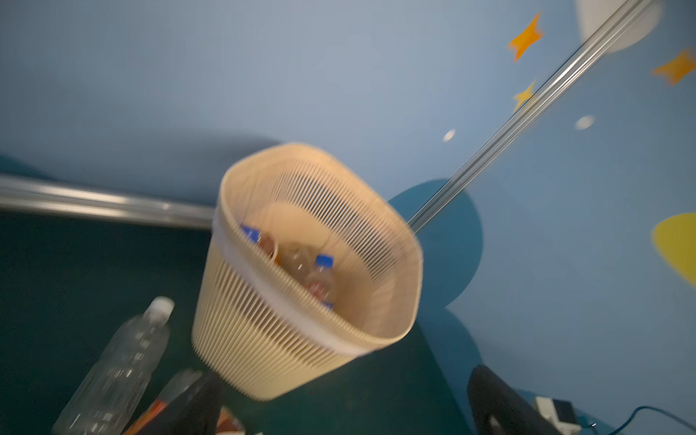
[request] In a straight line, how far is the blue-capped bottle at (320, 283) from the fingertips? (in cm)
[reply] 35.5
